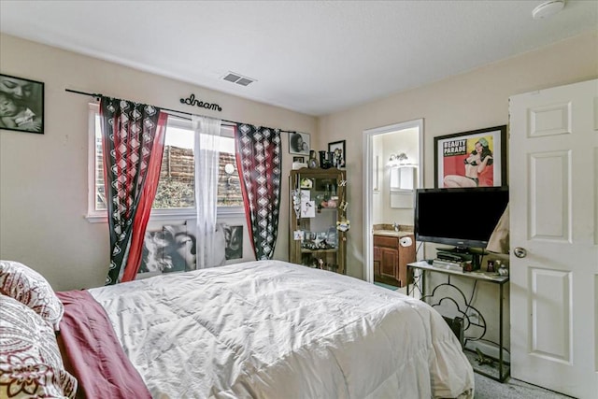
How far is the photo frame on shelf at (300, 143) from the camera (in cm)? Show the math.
Opposite edges: (299, 132), (299, 155)
Actual span ≈ 31.1 cm
Span in the image = 155 − 132 = 23 px
Focal length ≈ 290 px
Depth = focal length × actual span / span in the image = 290 × 31.1 / 23 = 392.1 cm
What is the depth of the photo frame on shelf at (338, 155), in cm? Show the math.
Opposite edges: (339, 140), (339, 167)
Actual span ≈ 36.2 cm
Span in the image = 167 − 140 = 27 px
Depth = focal length × actual span / span in the image = 290 × 36.2 / 27 = 388.8 cm
